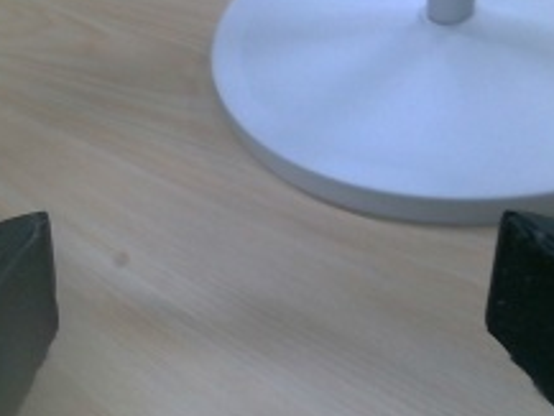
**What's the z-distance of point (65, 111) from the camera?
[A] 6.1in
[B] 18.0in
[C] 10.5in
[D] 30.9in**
C

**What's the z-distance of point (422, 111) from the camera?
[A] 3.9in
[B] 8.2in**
B

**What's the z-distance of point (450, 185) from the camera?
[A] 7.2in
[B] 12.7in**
A

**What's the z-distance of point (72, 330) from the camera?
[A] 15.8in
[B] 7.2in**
B

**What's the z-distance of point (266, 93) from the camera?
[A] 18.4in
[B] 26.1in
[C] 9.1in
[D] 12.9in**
C

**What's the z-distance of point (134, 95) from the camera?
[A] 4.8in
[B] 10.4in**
B

